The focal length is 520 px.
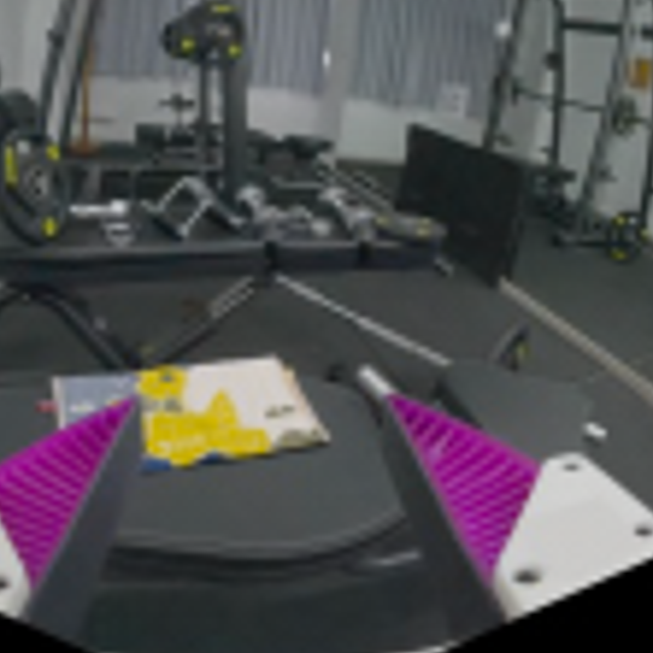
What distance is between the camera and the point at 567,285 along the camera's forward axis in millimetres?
3036

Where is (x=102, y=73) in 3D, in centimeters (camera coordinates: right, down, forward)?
(-203.8, -225.4, 397.1)

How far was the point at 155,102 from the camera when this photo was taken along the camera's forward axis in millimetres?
4278

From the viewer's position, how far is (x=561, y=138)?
521.5 cm

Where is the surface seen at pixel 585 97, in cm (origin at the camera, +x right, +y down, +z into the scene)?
(295.5, -232.0, 475.9)

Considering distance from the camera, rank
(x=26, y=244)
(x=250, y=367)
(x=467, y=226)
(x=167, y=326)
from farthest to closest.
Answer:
(x=467, y=226) → (x=167, y=326) → (x=26, y=244) → (x=250, y=367)

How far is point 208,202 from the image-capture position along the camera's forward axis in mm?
1209

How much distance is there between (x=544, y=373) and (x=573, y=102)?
2.872 metres

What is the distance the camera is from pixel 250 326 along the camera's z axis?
2.040 meters

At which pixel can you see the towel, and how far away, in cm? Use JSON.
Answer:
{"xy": [220, 414], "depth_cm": 73.7}

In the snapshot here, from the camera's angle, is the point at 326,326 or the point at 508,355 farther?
the point at 326,326

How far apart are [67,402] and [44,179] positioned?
59.0 centimetres

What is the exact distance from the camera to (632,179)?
165.31 inches

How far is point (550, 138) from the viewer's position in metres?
5.439

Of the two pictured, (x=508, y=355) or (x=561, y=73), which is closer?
(x=508, y=355)

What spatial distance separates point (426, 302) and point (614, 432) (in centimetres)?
115.3

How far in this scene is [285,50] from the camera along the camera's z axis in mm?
4533

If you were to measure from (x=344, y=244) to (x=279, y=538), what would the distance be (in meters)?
0.838

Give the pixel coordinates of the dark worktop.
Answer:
(20, 385)
